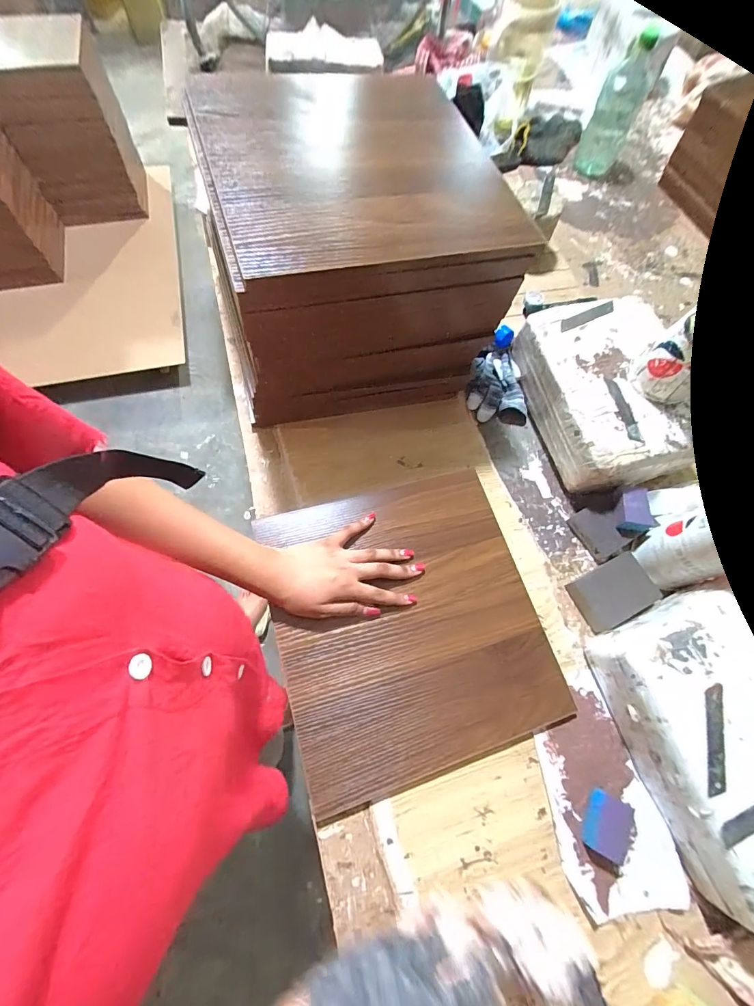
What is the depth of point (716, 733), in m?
0.389
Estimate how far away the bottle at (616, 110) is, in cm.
73.2
